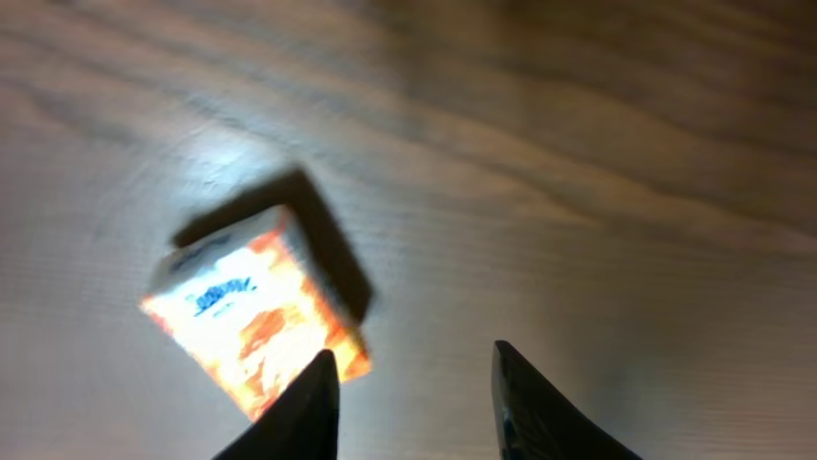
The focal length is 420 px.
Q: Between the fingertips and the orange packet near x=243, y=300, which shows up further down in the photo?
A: the fingertips
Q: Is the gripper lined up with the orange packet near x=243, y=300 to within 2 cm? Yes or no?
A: no
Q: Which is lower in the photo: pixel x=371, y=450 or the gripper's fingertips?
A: pixel x=371, y=450
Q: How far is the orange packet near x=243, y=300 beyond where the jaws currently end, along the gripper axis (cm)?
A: about 4.6 cm
